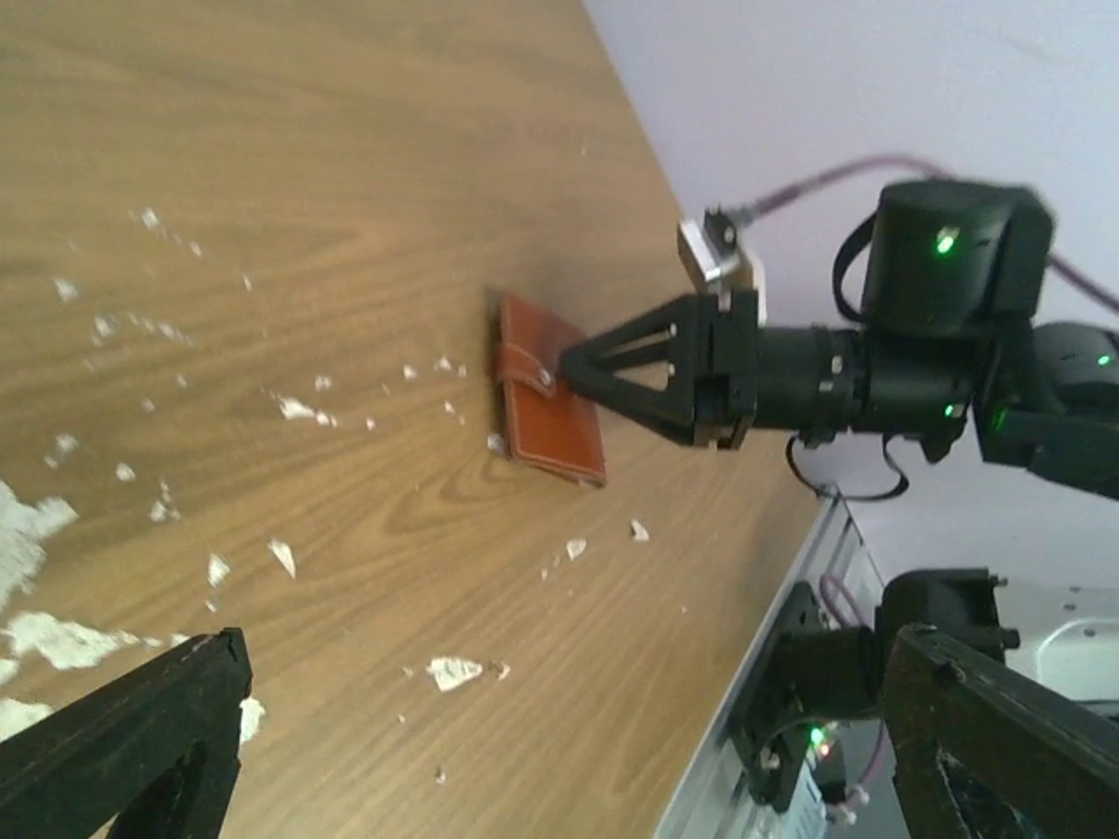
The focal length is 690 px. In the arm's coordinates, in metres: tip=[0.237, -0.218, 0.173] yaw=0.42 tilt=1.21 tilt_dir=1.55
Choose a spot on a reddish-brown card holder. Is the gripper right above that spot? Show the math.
Reddish-brown card holder: pixel (553, 436)
Where the gripper would land: (117, 765)
Gap right in the picture ~ 0.160 m
Gap up in the picture ~ 0.171 m
Picture right, in the arm's axes = (cos(yaw), sin(yaw)) = (cos(0.42), sin(0.42)) = (0.913, 0.408)
Picture up, in the arm's axes = (-sin(yaw), cos(yaw)) = (-0.408, 0.913)
Move = gap right * picture right + gap up * picture up = 0.160 * (0.913, 0.408) + 0.171 * (-0.408, 0.913) = (0.076, 0.221) m
Goal = tip + move = (0.237, -0.218) + (0.076, 0.221) = (0.313, 0.003) m
Distance to move = sqrt(0.076**2 + 0.221**2) = 0.234 m
Lined up (within 0.02 m)? 0.234 >= 0.02, so no
